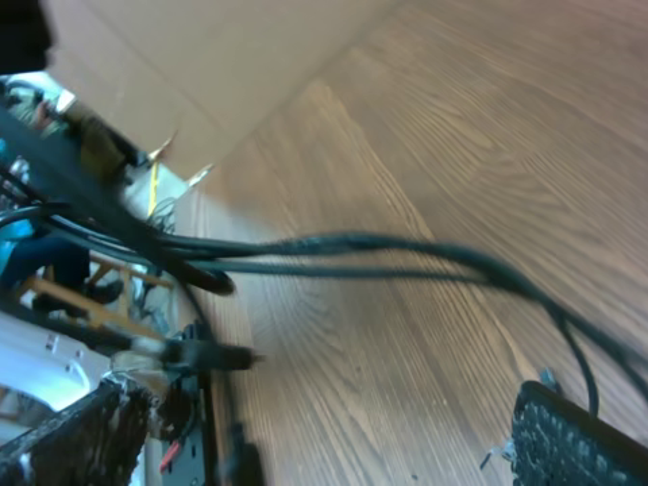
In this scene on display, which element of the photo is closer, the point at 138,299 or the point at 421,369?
the point at 421,369

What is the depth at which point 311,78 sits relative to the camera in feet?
2.990

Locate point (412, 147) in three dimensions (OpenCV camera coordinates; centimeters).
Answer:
(12.5, -13.4, 61.4)

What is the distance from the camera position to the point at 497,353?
399mm

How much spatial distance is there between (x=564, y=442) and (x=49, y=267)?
2.224 meters

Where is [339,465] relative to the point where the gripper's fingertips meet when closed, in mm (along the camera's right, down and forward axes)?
(13, 187, 341)

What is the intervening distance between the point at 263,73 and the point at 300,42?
0.094 m

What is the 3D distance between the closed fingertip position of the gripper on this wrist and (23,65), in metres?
0.185

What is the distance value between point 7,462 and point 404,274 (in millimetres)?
468

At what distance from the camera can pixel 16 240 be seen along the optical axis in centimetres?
179.0

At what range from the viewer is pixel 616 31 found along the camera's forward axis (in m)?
0.505

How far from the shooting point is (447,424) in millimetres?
393

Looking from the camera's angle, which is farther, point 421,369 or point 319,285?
point 319,285

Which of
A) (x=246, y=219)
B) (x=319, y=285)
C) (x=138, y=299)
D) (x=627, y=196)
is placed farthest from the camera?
(x=138, y=299)

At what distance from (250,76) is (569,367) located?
2.512 ft

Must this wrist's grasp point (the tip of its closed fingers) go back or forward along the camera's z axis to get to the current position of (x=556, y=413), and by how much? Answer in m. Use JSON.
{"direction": "back", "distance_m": 0.018}

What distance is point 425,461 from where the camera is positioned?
15.28 inches

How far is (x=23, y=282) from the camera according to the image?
5.979 ft

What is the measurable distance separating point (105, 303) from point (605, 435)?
239.4 centimetres

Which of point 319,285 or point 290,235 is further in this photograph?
point 290,235

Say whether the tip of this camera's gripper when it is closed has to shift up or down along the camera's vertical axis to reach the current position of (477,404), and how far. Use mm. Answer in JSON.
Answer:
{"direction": "down", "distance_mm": 110}

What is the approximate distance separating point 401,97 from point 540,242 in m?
0.360

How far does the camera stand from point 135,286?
255.7 centimetres

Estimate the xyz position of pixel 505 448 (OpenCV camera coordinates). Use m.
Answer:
(0.150, 0.170, 0.355)

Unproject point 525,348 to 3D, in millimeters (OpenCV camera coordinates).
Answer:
(181, 95, 385)

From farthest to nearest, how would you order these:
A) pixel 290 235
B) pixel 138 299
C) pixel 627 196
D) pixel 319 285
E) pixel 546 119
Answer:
pixel 138 299, pixel 290 235, pixel 319 285, pixel 546 119, pixel 627 196

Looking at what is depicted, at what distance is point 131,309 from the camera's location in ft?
8.051
